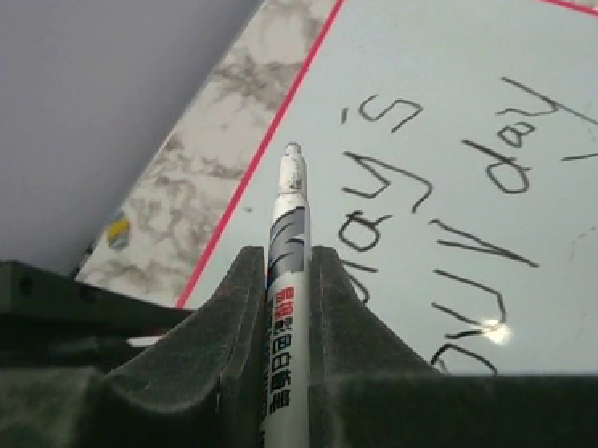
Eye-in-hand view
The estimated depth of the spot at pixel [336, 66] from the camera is 51.6cm.
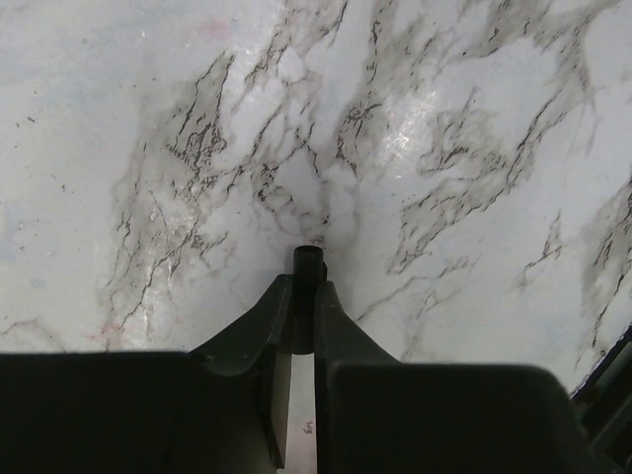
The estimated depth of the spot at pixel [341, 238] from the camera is 15.1cm.
